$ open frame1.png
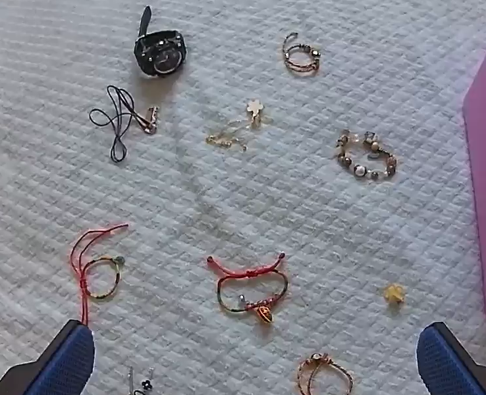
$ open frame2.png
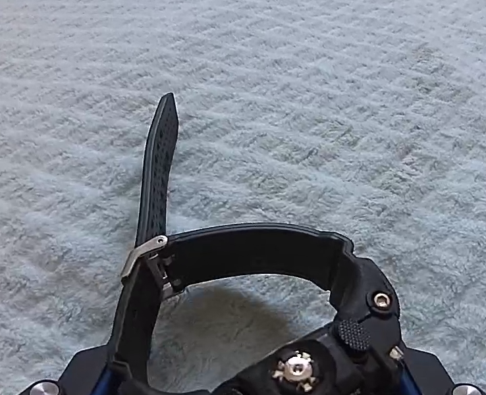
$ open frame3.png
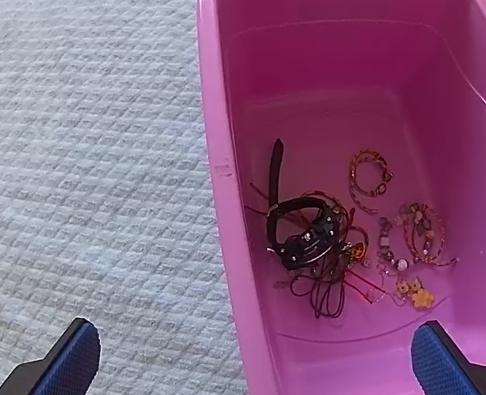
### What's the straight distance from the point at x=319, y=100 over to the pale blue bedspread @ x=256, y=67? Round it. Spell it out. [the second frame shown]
Four centimetres.

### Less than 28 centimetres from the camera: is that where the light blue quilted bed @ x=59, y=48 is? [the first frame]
No.

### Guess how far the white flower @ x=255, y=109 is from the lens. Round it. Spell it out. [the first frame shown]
Forty-eight centimetres.

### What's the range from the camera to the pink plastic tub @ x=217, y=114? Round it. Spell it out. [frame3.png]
Twenty-five centimetres.

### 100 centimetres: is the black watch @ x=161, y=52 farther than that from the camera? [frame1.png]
No.

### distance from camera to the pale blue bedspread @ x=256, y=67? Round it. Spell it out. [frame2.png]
Twenty centimetres.

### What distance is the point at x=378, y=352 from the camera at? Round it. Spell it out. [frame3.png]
Thirty-eight centimetres.

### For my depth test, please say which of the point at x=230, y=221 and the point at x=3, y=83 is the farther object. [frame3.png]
The point at x=3, y=83.

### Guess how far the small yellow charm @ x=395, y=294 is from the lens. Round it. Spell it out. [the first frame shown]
Thirty-nine centimetres.

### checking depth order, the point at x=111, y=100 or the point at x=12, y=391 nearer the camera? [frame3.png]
The point at x=12, y=391.

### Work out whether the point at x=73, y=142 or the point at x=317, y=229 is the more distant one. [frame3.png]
The point at x=73, y=142.

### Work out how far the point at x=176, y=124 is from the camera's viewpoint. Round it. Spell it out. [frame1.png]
Forty-eight centimetres.

